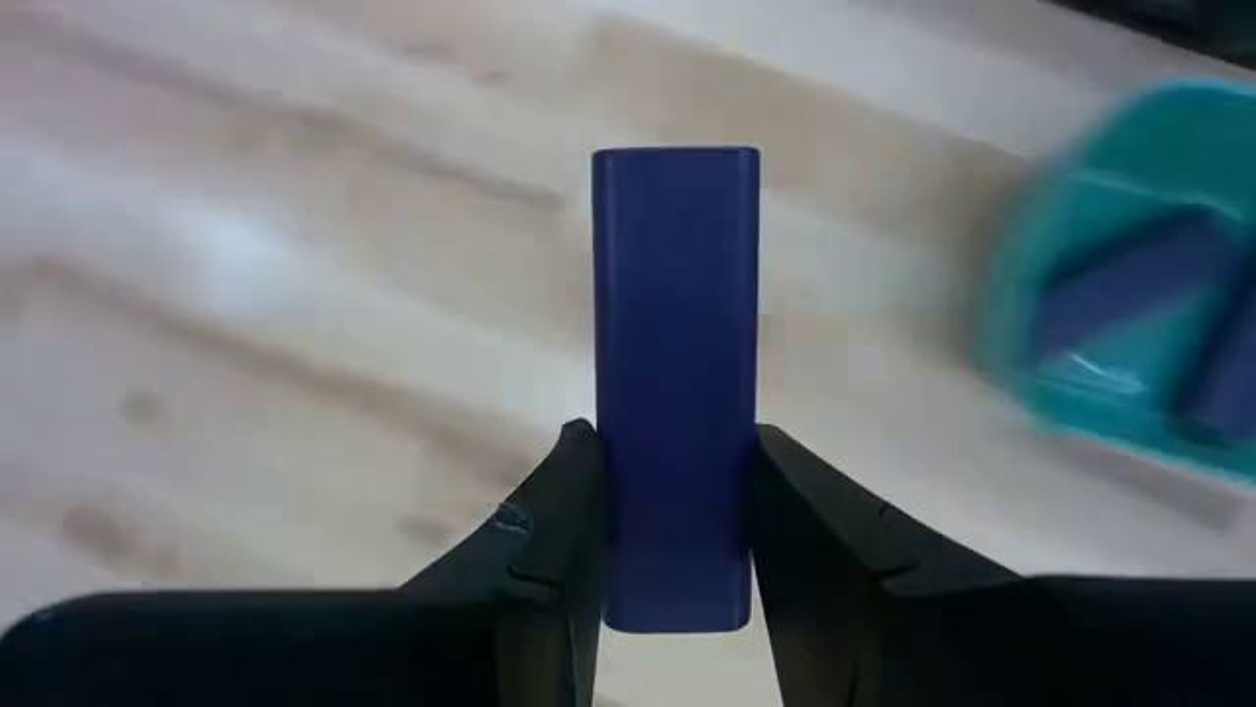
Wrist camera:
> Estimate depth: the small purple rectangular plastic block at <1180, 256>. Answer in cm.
about 21.8cm
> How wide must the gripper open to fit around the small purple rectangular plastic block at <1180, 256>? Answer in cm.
about 2.4cm
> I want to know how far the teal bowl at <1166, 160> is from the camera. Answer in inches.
about 8.2in
